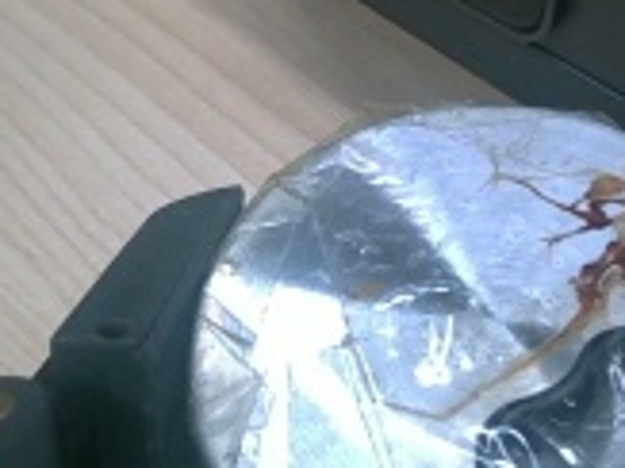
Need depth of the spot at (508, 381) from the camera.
It's about 0.059 m away.
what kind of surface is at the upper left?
It's a light surface with a wood-grain look.
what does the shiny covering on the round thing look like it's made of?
It looks like clear, wrinkled plastic film.
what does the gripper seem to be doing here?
Holding or reaching for a round, shiny object
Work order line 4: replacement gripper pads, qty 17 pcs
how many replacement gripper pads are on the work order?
The work order lists 17 pcs.
